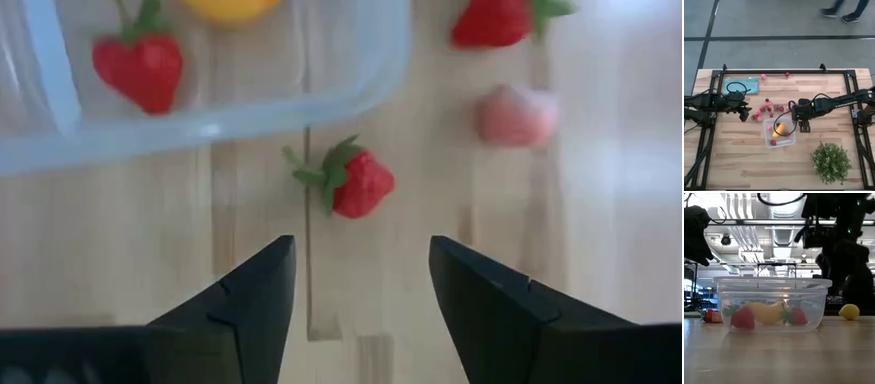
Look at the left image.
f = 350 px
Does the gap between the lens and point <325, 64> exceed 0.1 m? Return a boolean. True
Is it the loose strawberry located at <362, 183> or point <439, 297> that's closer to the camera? Point <439, 297>
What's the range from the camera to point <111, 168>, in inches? 6.1 in
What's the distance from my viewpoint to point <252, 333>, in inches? 2.5 in
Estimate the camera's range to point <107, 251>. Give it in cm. 15.7 cm
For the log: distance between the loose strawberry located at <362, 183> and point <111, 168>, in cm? 11.3 cm
